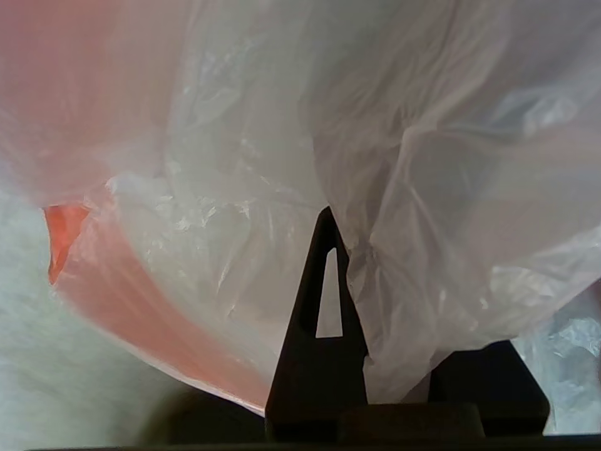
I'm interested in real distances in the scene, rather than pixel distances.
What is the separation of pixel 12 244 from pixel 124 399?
0.262 m

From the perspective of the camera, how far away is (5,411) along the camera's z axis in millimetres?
518

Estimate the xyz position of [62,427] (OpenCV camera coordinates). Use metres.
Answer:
(-0.309, 0.264, 0.555)

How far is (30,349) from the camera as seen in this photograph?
45.9 centimetres

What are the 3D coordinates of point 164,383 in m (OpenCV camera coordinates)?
(-0.171, 0.200, 0.526)

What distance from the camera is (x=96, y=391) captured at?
0.520 meters

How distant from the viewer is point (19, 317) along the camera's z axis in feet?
1.404

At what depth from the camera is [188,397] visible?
1.776 ft

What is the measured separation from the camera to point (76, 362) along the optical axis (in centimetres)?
48.3

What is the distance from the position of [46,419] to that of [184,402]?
0.169 metres

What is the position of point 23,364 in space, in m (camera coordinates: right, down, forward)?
(-0.303, 0.153, 0.472)

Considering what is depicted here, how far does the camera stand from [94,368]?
492mm

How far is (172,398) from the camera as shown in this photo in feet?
1.804

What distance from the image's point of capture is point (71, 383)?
1.651 feet
